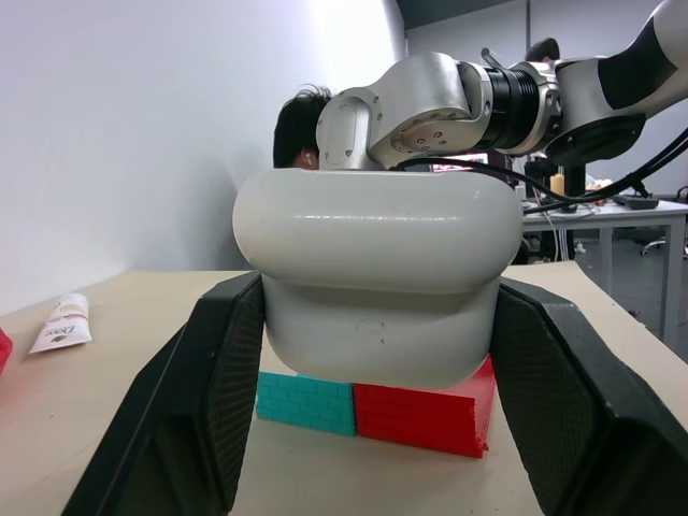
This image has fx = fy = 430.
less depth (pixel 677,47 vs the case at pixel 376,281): the case at pixel 376,281
